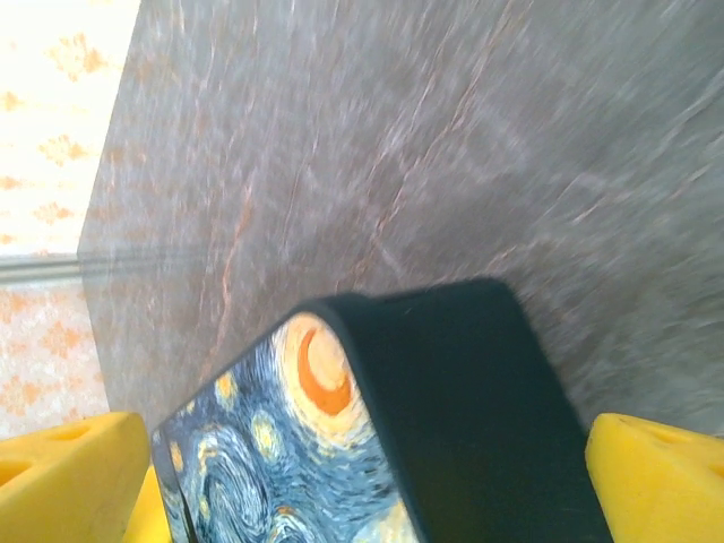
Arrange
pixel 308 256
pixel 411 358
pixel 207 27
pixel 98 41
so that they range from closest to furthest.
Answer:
pixel 411 358, pixel 308 256, pixel 207 27, pixel 98 41

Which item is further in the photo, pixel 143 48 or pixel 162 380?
pixel 162 380

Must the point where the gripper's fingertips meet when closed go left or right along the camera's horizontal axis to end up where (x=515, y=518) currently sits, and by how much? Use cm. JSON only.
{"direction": "right", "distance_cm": 3.3}

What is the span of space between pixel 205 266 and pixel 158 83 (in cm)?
16.5

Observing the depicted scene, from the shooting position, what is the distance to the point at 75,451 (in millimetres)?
73

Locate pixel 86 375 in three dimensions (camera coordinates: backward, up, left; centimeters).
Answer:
(-68.6, -16.8, 43.8)

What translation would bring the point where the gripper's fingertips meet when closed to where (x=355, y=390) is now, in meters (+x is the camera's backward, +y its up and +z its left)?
(0.000, 0.009, 0.003)

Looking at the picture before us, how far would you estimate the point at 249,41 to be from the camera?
0.254 meters

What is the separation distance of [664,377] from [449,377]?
0.197 feet

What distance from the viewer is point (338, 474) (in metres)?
0.101

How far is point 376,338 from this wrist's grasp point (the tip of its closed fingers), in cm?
2.0

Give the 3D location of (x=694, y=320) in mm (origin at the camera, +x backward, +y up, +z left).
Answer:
(-111, -13, -83)

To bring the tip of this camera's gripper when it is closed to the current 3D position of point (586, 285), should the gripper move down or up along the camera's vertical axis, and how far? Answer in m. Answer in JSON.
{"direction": "up", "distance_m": 0.030}

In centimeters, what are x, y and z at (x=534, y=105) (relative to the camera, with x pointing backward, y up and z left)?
(-13.6, 5.0, -5.2)

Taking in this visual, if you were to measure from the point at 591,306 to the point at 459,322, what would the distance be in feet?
0.136

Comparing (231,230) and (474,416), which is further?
(231,230)

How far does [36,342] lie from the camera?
2.192 feet

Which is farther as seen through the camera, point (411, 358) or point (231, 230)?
point (231, 230)

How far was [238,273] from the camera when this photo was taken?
0.291 metres

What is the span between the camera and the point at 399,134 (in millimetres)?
177

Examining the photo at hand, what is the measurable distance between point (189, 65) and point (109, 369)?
45.2 centimetres

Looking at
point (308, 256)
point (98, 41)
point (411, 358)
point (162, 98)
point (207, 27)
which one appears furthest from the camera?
point (98, 41)

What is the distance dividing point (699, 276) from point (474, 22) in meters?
0.104

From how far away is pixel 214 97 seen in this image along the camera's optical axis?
0.292m

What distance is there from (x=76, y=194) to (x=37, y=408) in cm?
31.8

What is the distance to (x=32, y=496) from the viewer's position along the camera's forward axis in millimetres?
64

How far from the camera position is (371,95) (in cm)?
18.6
